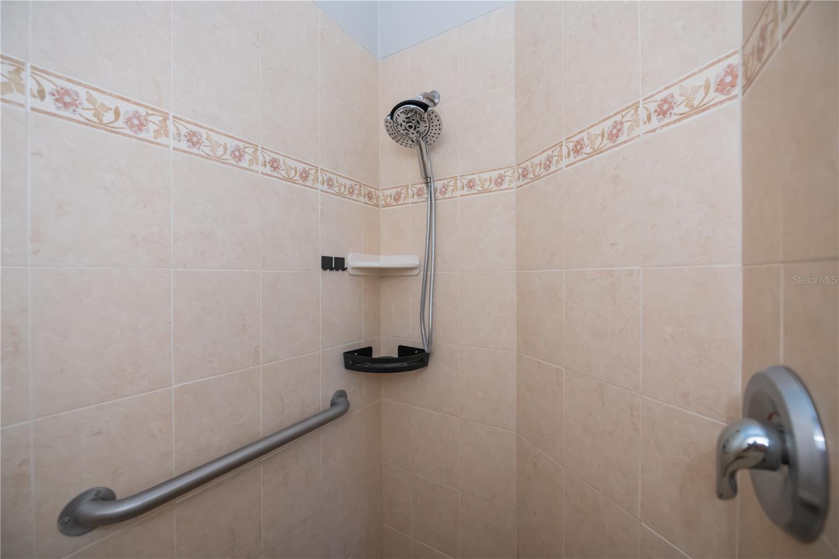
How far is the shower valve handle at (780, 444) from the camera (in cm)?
37.5
